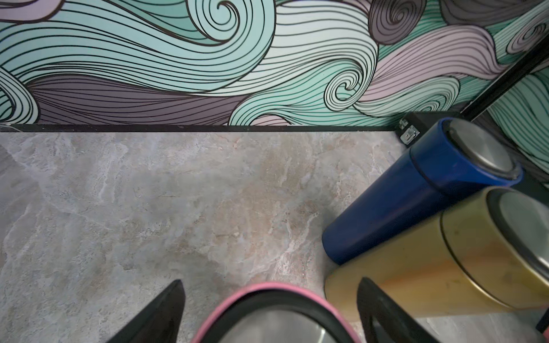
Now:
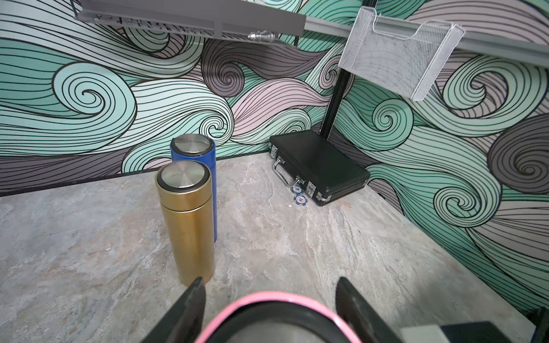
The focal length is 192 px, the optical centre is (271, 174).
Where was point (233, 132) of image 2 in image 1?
[362, 96]
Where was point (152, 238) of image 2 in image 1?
[282, 230]
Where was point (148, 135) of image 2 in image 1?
[270, 83]
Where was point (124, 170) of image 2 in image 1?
[231, 122]
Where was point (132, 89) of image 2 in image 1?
[277, 10]
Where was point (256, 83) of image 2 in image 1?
[431, 28]
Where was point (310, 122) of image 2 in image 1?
[453, 100]
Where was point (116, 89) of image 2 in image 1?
[258, 6]
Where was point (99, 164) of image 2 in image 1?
[208, 110]
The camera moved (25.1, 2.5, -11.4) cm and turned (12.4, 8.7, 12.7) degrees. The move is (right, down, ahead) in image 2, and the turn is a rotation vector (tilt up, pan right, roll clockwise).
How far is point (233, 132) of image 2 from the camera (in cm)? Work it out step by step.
Same point in image 1: (362, 96)
Lens distortion: small
Corrected for the turn = (362, 96) rotated by (-12.4, -8.7, -12.7) degrees = (311, 131)
Shift in x = 311 - 233 = 78 px
Pixels from centre = 311 - 271 = 40 px
Depth = (focal length * move right - pixels from centre * move ahead) / shift = (192 * 25.1 - 40 * (-11.4)) / 78 = (4819.2 - (-456)) / 78 = 5275.2 / 78 = 67.6 cm
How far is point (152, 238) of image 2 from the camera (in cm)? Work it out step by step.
Same point in image 1: (282, 230)
Lens distortion: small
Corrected for the turn = (282, 230) rotated by (-12.4, -8.7, -12.7) degrees = (271, 278)
Shift in x = 271 - 152 = 119 px
Pixels from centre = 271 - 271 = 0 px
Depth = (focal length * move right - pixels from centre * move ahead) / shift = (192 * 25.1 - 0 * (-11.4)) / 119 = (4819.2 - 0) / 119 = 4819.2 / 119 = 40.5 cm
